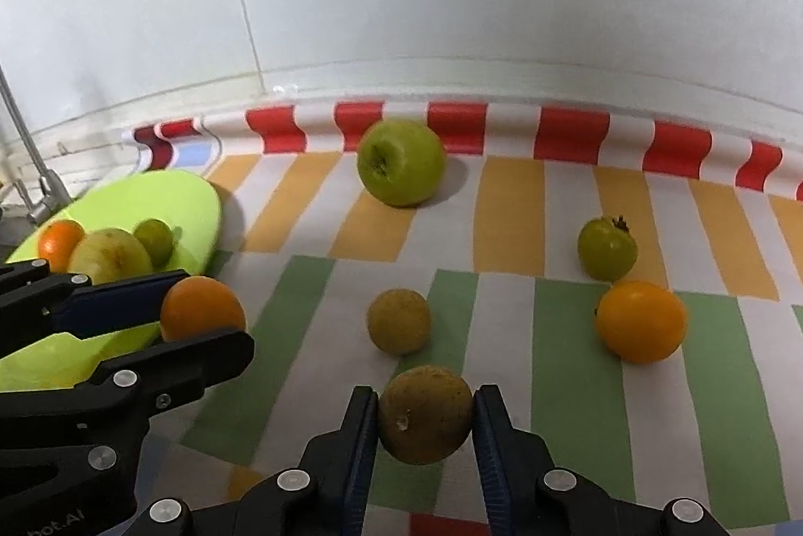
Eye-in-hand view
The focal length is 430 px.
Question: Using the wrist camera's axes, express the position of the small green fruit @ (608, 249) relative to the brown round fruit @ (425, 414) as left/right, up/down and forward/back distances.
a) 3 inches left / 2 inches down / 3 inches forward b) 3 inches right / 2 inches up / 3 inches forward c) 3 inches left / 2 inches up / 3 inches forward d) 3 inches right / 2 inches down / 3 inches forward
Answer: b)

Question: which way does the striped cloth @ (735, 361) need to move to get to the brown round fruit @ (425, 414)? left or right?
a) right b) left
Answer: b)

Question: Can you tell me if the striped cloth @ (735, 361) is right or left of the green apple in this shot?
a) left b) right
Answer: b)

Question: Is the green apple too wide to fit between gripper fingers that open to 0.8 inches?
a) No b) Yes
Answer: b)

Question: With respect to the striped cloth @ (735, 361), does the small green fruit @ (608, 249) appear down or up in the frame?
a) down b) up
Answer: b)

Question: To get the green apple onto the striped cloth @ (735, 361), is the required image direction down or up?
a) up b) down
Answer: b)

